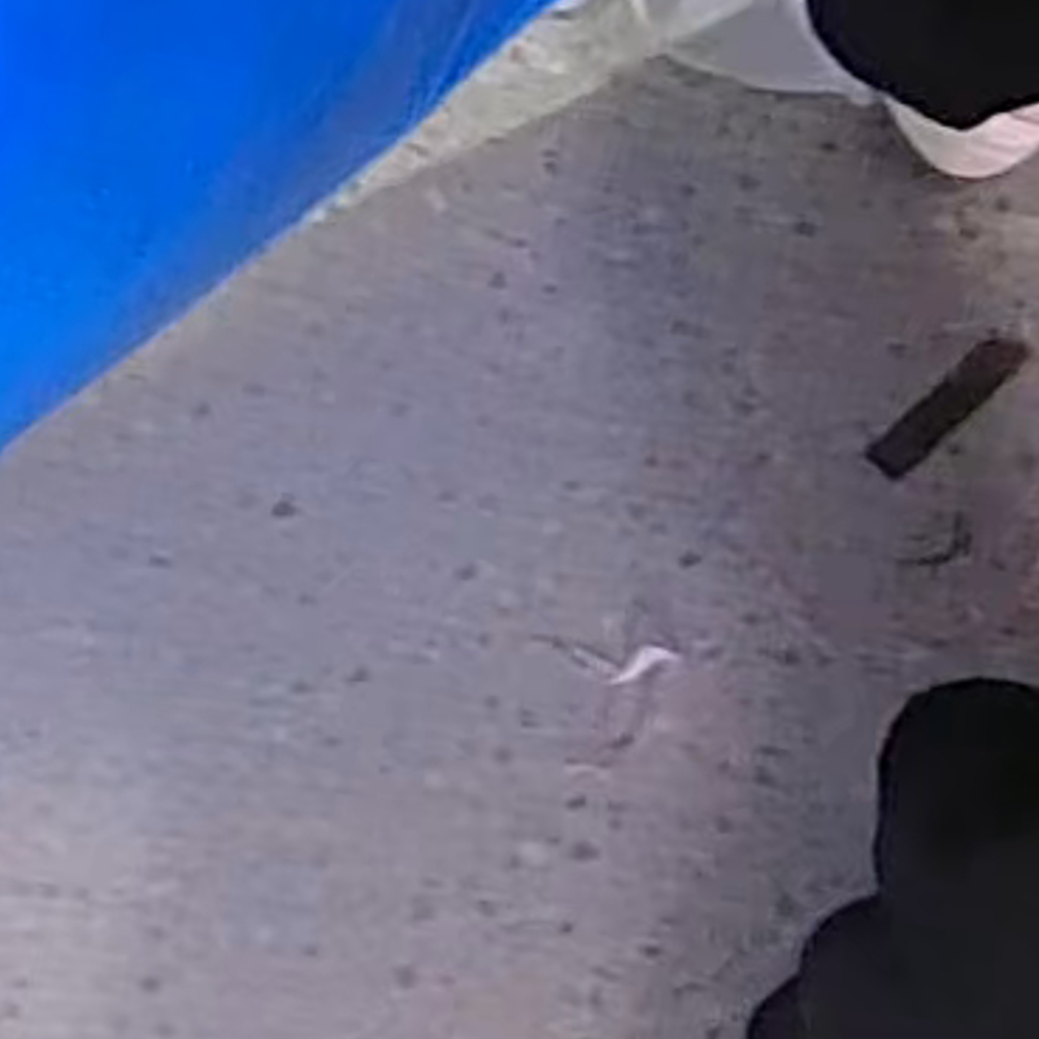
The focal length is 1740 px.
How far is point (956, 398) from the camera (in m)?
0.838
